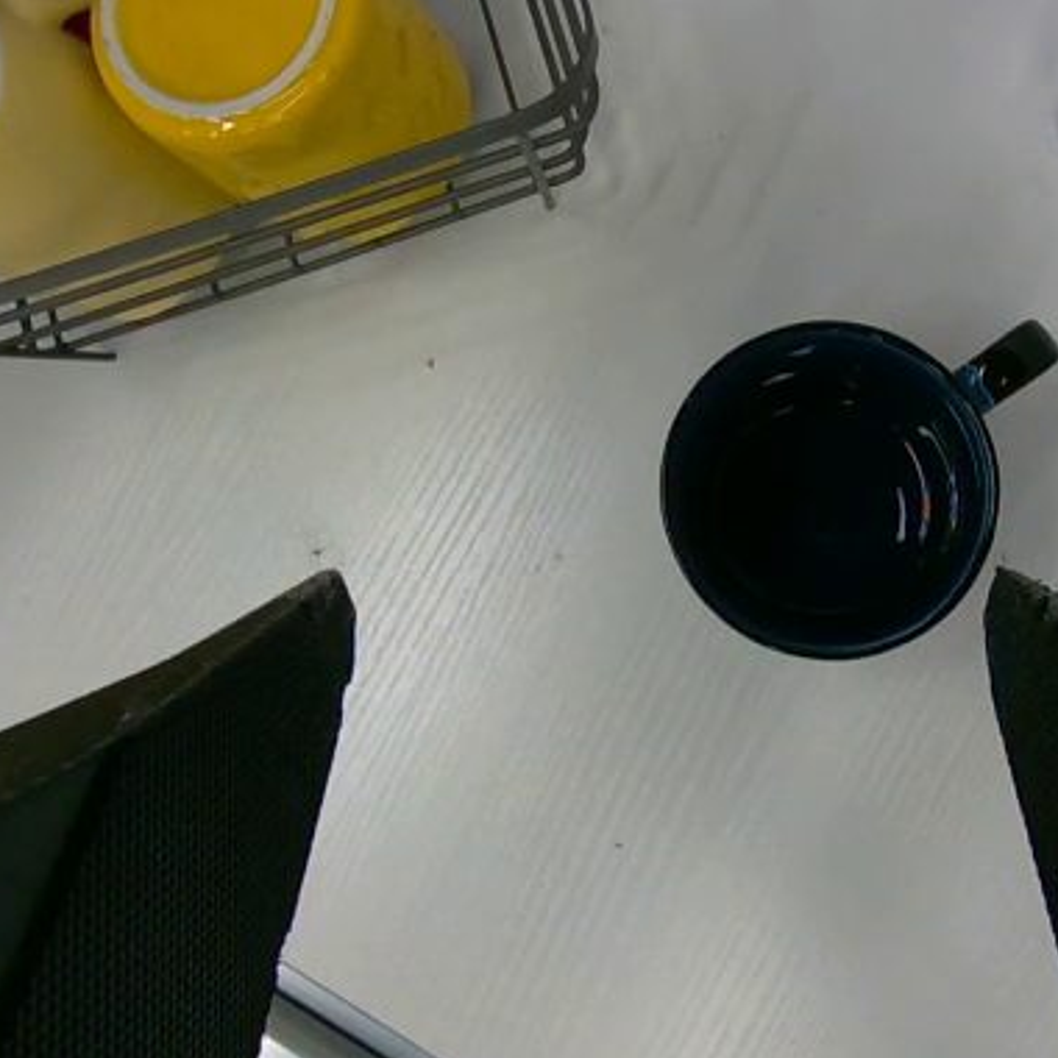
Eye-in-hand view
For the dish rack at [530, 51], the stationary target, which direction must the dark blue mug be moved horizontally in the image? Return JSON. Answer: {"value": "left"}
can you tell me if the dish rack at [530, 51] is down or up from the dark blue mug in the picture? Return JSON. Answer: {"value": "up"}
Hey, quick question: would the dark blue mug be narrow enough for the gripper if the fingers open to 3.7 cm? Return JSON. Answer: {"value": false}
